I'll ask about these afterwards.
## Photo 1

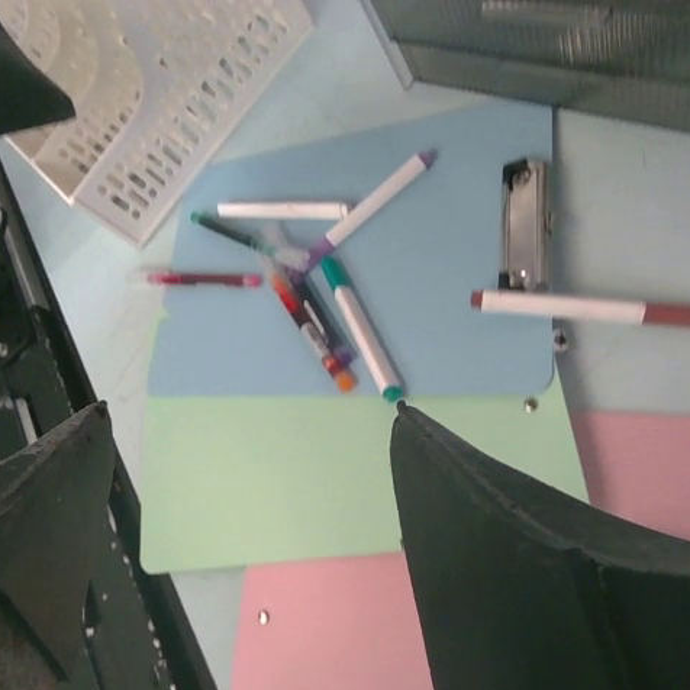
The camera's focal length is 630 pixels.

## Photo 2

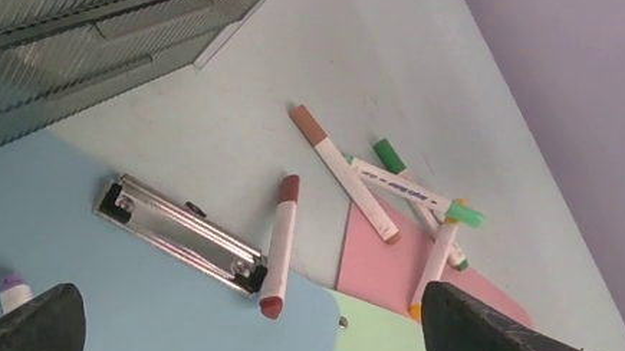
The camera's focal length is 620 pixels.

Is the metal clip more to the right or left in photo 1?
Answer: right
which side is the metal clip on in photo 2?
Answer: left
